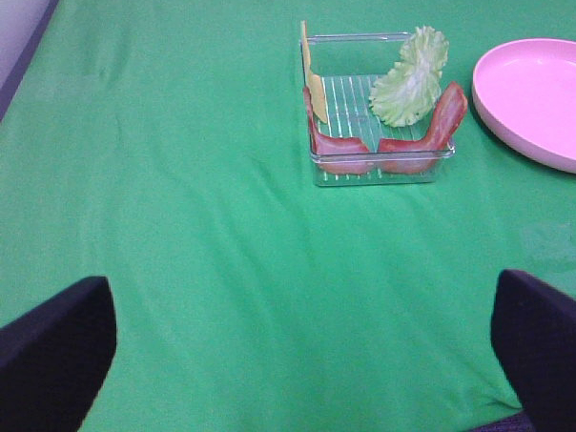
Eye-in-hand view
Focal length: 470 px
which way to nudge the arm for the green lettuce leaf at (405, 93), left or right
right

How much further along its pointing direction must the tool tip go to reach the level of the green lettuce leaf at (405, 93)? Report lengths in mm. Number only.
399

